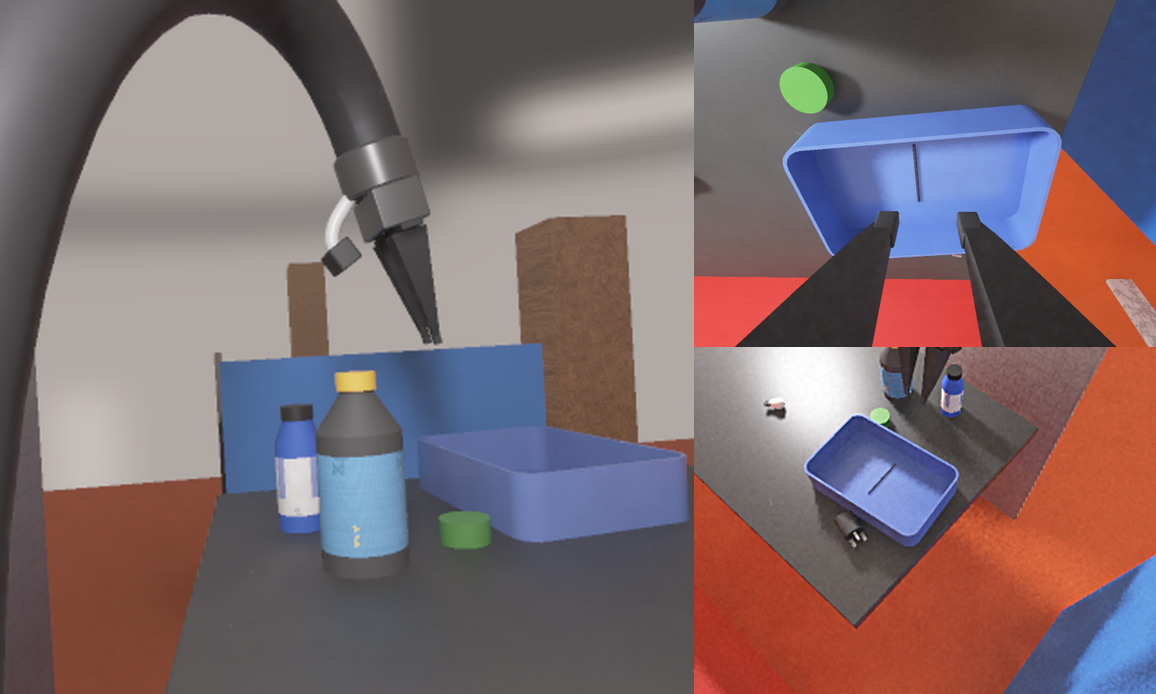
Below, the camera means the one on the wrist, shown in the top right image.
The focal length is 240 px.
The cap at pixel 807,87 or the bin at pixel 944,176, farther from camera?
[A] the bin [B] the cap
[A]
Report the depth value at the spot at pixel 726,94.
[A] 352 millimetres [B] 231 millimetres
[B]
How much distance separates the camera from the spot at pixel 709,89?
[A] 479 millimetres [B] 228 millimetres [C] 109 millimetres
[B]
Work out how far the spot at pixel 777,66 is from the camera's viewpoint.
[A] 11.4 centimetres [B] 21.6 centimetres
[B]
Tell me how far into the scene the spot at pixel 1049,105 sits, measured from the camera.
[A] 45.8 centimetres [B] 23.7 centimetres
[B]
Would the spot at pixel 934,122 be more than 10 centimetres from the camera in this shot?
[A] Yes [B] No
[A]
